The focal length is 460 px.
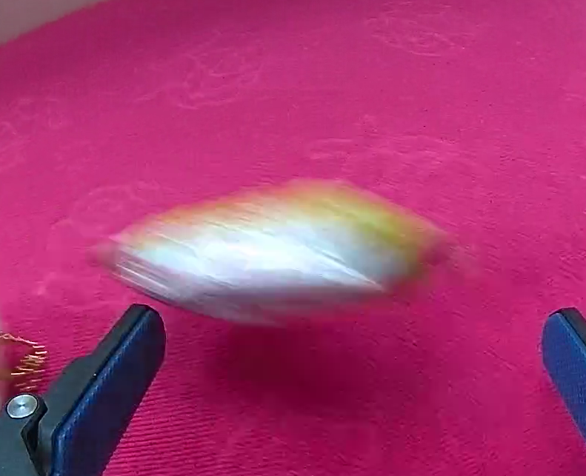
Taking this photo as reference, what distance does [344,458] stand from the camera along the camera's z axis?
10.9 cm

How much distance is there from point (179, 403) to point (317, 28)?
18.3 centimetres

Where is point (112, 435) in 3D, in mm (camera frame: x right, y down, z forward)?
(-40, 43, 87)

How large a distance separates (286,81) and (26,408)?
0.165 metres

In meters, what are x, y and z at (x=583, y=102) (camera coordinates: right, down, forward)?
(0.125, -0.057, 0.162)

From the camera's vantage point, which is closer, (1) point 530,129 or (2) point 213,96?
(1) point 530,129

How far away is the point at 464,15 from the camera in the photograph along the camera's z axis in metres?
0.207

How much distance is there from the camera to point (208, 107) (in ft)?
0.626

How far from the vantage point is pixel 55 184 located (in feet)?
0.589

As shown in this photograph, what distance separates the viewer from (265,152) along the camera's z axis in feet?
0.561

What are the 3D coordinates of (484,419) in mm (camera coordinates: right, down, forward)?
(49, 50, 107)

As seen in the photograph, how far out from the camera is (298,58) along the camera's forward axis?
0.660ft

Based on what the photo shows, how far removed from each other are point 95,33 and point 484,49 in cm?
23.0

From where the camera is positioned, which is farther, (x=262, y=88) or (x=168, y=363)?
(x=262, y=88)

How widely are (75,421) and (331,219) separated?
0.070 m

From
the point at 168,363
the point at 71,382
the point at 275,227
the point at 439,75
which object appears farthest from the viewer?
the point at 439,75

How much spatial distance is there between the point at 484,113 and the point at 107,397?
0.163 metres

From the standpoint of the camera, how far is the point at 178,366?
129mm

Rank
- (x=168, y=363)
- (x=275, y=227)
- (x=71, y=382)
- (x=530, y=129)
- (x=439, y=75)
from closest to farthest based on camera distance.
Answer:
(x=71, y=382)
(x=275, y=227)
(x=168, y=363)
(x=530, y=129)
(x=439, y=75)

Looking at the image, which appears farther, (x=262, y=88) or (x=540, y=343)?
(x=262, y=88)

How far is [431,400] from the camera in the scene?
113 millimetres

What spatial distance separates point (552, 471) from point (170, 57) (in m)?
0.238

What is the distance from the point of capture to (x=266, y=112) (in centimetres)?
18.3
